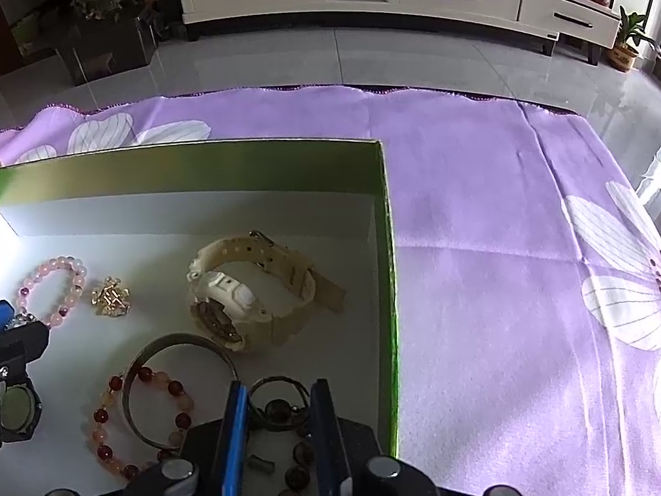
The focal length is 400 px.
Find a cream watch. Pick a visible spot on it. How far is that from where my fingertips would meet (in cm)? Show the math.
Where the fingertips would meet: pixel (285, 401), depth ≈ 12.9 cm
Cream watch: pixel (232, 316), depth ≈ 17.5 cm
Forward = object depth − fingertip depth = 17.5 − 12.9 = 4.6 cm
Right of the fingertips ≈ -2.3 cm
Down from the fingertips ≈ -2.6 cm
Total distance = √(forward² + right² + down²) = √(4.6² + (-2.3)² + (-2.6)²) = 5.8 cm
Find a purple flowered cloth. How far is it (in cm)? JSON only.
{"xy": [554, 371], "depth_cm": 18.0}
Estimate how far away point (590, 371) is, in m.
0.175
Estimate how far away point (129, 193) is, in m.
0.222
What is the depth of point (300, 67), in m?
1.239
